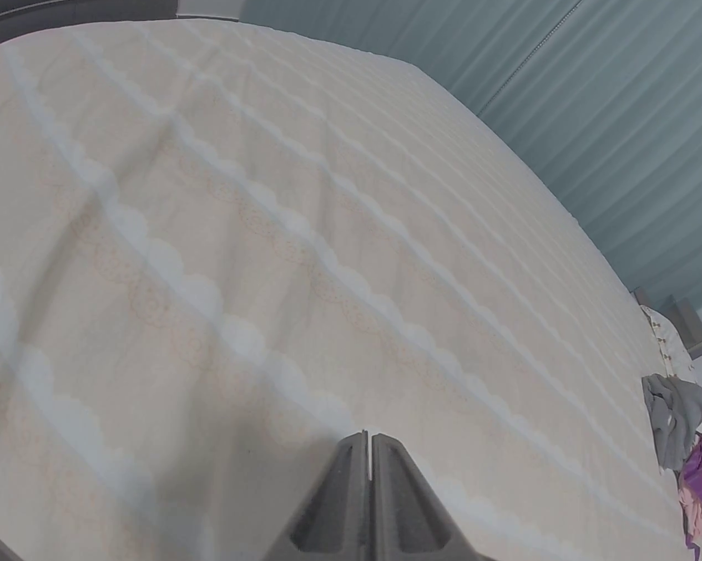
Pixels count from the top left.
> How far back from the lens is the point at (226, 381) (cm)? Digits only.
11.5
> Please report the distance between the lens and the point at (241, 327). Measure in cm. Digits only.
13.2
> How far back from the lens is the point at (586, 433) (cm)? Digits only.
22.2
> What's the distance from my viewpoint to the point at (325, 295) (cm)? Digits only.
16.5
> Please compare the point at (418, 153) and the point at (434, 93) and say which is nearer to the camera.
point at (418, 153)
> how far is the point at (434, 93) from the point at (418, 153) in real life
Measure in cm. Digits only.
60.9
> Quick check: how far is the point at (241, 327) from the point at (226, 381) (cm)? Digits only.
2.7
